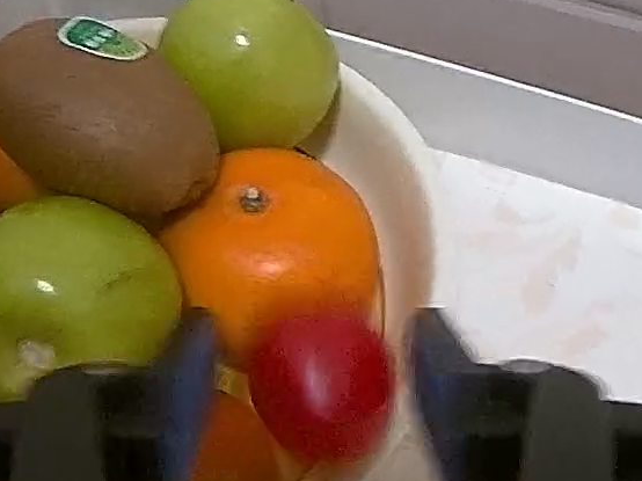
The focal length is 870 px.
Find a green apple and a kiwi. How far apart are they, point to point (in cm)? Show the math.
Green apple: pixel (65, 282), depth: about 16.6 cm
Kiwi: pixel (110, 130), depth: about 18.3 cm
Offset across the image: about 3.1 cm
Depth offset = 18.3 - 16.6 = 1.7 cm
Total distance = sqrt(offset across the image^2 + depth offset^2) = sqrt(3.1^2 + 1.7^2) = 3.5 cm
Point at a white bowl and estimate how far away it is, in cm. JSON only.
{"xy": [367, 140], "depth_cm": 24.0}
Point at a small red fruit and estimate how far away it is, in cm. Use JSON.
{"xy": [316, 371], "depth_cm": 12.7}
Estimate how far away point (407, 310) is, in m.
0.20
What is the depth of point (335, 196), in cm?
20.5
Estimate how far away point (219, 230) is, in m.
0.20
